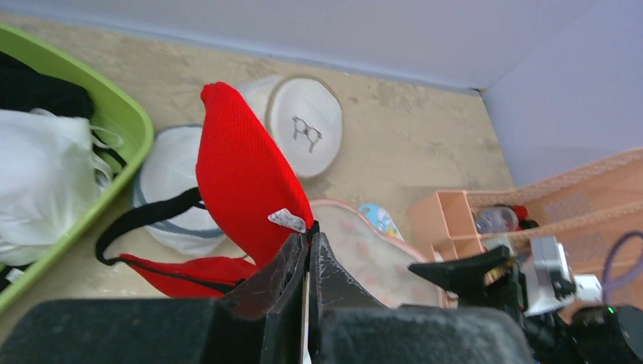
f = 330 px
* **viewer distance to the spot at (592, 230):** 58.5 centimeters.
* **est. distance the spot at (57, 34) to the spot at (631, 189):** 96.7 centimeters.
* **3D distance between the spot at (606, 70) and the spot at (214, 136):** 81.2 centimeters.
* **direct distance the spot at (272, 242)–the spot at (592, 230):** 67.0 centimeters.
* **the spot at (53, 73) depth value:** 44.5 centimeters.
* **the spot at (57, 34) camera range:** 51.6 centimeters.
